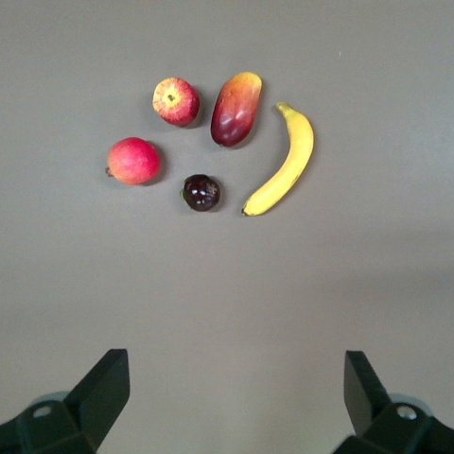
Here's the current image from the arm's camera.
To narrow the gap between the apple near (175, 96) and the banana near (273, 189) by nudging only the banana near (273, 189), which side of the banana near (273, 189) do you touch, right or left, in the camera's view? right
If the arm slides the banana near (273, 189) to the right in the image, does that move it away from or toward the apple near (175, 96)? away from
